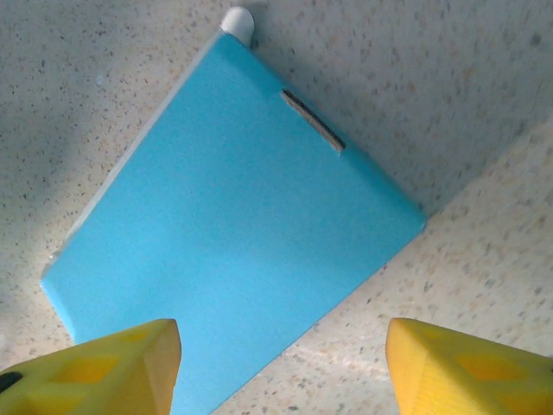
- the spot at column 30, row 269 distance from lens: 27 centimeters
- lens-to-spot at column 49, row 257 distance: 26 centimeters
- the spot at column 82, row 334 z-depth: 20 centimeters
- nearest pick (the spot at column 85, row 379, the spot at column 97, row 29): The spot at column 85, row 379
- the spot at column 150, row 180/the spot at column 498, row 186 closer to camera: The spot at column 498, row 186
